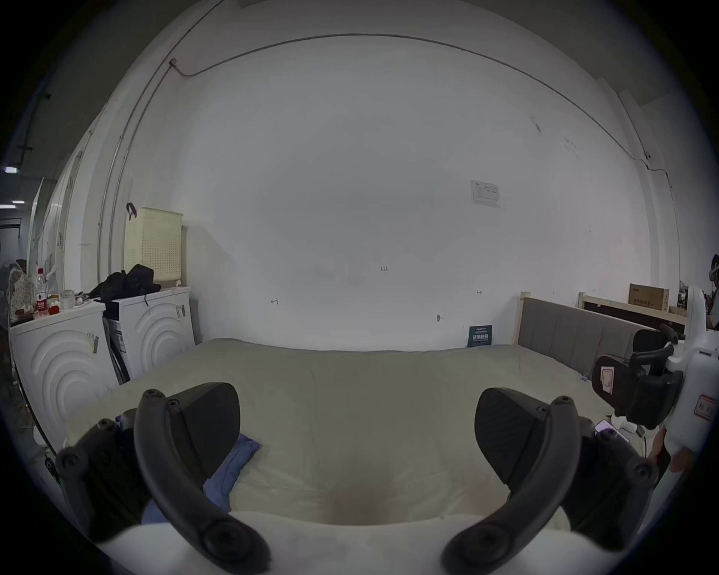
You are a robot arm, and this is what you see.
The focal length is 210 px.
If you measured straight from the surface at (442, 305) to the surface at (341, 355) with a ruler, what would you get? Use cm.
64.5 centimetres
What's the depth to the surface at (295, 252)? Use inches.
45.9 inches
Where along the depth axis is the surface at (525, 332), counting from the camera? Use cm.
103.9 centimetres
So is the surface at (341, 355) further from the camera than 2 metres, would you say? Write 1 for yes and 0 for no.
0
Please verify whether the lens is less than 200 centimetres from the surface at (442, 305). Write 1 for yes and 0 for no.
1
